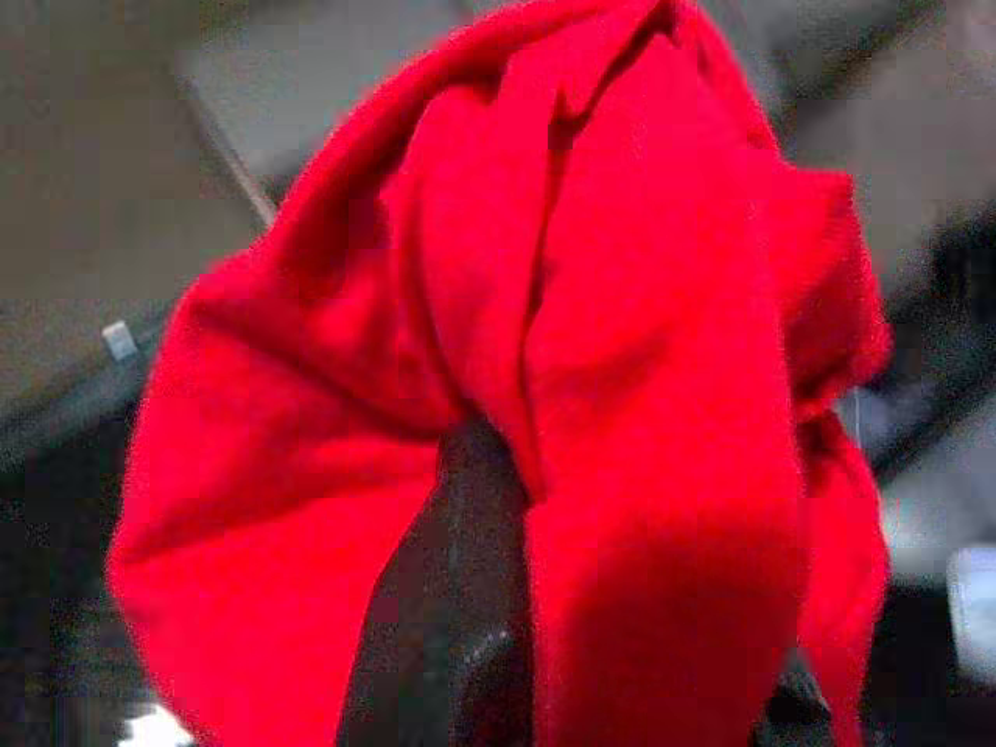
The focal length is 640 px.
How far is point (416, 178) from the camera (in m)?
0.082
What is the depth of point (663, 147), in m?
0.067
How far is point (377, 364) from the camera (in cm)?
9.7
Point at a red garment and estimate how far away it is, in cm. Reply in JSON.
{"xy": [557, 237], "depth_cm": 6.9}
